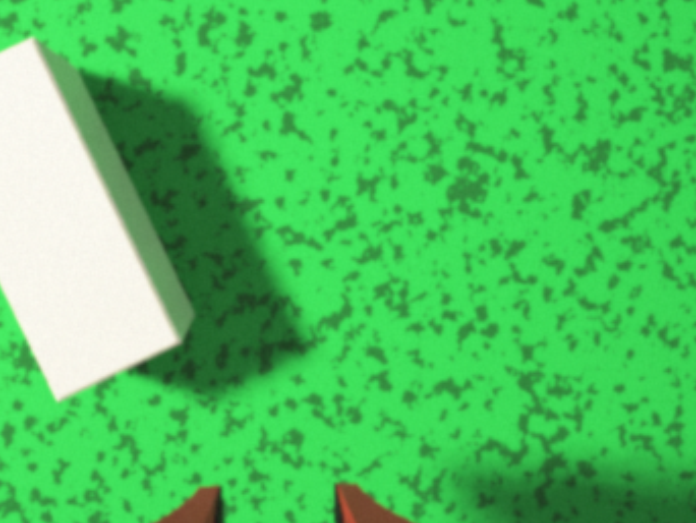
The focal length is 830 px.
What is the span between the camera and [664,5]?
0.234m

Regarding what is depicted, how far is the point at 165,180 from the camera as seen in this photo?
0.221 m

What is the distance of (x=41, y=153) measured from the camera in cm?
17.4

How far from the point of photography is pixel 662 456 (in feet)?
0.800

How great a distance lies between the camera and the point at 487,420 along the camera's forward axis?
0.237 m

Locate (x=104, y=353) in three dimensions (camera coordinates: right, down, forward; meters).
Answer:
(-0.053, 0.020, 0.179)

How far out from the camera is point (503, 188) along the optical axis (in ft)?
0.763

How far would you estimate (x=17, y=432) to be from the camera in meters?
0.222

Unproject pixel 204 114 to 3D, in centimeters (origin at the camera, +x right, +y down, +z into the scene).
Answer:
(-3.9, -4.0, 22.1)

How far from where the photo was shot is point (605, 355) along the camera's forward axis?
24.0 centimetres

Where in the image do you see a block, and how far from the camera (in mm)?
(55, 214), 176 mm
